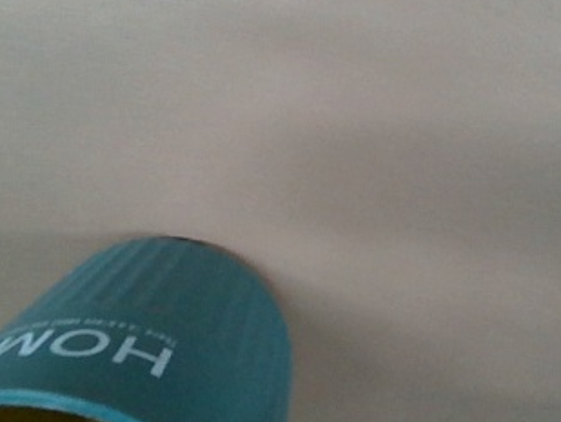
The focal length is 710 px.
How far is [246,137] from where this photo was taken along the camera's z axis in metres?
0.19

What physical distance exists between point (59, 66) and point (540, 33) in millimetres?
128

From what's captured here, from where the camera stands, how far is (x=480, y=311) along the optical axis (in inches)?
7.81

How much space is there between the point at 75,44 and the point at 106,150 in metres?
0.03

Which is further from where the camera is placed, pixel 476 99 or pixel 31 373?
pixel 476 99

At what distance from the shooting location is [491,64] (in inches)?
7.14

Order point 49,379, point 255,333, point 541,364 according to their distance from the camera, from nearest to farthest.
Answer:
1. point 49,379
2. point 255,333
3. point 541,364

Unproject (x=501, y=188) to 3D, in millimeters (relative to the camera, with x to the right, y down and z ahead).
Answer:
(60, -6, 189)

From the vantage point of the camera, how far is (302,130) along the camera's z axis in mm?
192

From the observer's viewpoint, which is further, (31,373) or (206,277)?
(206,277)

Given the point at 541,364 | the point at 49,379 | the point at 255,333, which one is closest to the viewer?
the point at 49,379

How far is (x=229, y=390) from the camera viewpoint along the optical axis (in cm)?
14.5

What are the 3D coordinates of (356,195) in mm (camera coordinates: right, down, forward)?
(21, -4, 194)

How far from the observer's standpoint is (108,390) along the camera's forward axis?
123 mm

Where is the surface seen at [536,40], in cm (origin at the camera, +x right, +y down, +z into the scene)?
(6.6, -4.4, 17.8)

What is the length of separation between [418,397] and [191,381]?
0.09m

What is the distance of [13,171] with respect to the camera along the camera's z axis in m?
0.20

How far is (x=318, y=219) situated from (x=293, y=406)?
0.06 m

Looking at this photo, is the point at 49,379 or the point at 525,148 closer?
the point at 49,379

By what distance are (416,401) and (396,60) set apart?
0.10 meters

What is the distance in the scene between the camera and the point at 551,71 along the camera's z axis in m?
0.18

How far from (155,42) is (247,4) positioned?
27 mm

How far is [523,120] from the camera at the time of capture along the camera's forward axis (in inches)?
7.24
